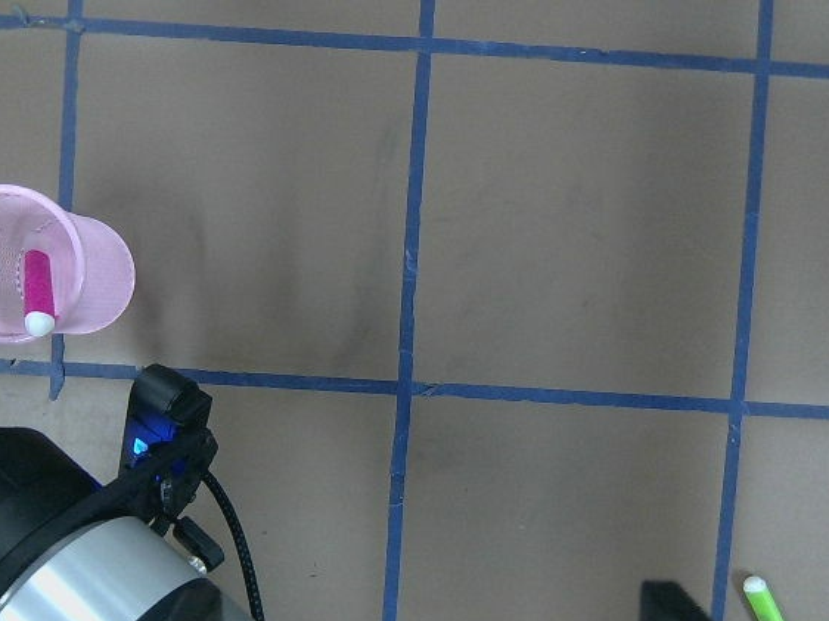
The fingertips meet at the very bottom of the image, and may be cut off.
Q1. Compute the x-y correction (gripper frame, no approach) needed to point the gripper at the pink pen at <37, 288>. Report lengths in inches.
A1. 8.2 inches to the left; 2.7 inches up

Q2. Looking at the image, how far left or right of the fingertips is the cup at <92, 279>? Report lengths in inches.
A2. 7.1 inches to the left

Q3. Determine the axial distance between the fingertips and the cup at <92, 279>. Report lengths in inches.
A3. 9.9 inches

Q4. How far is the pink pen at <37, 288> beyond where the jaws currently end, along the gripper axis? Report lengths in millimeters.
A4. 245 millimeters

